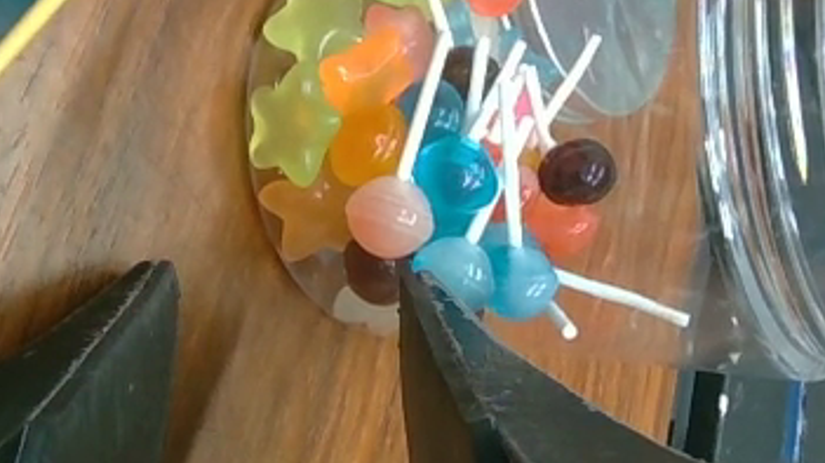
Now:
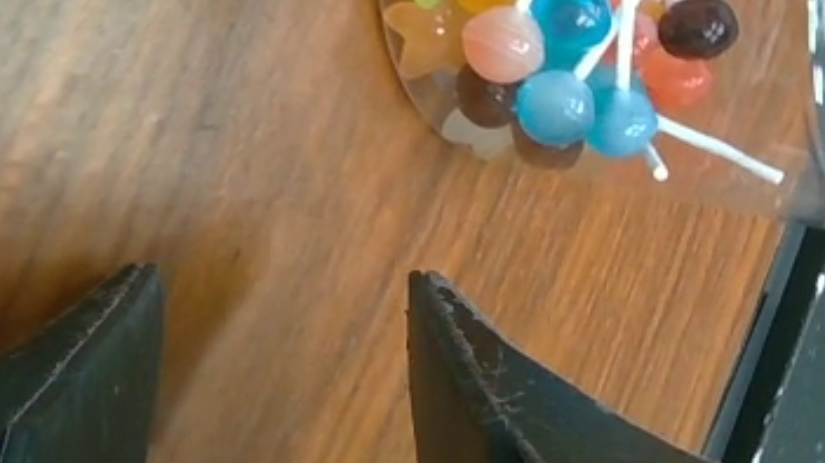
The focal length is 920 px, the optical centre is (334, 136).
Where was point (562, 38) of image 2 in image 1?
[450, 203]
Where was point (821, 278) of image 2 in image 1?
[722, 400]
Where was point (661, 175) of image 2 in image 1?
[570, 333]
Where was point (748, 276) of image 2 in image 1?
[655, 410]
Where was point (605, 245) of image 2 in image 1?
hidden
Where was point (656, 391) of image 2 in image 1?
out of view
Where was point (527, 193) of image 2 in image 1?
hidden
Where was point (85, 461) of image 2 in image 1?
on the gripper
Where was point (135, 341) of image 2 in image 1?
on the gripper
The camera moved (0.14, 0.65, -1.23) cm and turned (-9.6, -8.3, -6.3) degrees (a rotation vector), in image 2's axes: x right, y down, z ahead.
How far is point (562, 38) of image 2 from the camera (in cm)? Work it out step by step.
In image 1: (450, 203)
Lens distortion: small
With the camera's turn undone = (450, 203) rotated by (9.6, 8.3, 6.3) degrees = (589, 68)
Parallax in y = 68 - 38 = 30 px
Pixels from centre = 68 - 136 = -68 px
Depth = (focal length * move down - pixels from centre * move ahead) / parallax = (920 * 0.65 - (-68) * (-1.23)) / 30 = (598 - 83.64) / 30 = 514.36 / 30 = 17.1 cm
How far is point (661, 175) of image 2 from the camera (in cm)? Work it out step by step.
In image 1: (570, 333)
Lens distortion: small
With the camera's turn undone = (570, 333) rotated by (9.6, 8.3, 6.3) degrees = (695, 214)
Parallax in y = 214 - 175 = 39 px
Pixels from centre = 214 - 136 = 78 px
Depth = (focal length * move down - pixels from centre * move ahead) / parallax = (920 * 0.65 - 78 * (-1.23)) / 39 = (598 - (-95.94)) / 39 = 693.94 / 39 = 17.8 cm
